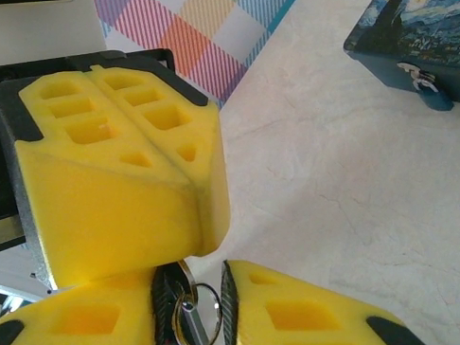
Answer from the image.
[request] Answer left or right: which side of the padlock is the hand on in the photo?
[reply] left
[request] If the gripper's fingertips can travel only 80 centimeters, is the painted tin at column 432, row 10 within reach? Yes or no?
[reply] yes
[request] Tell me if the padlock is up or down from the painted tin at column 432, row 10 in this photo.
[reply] down
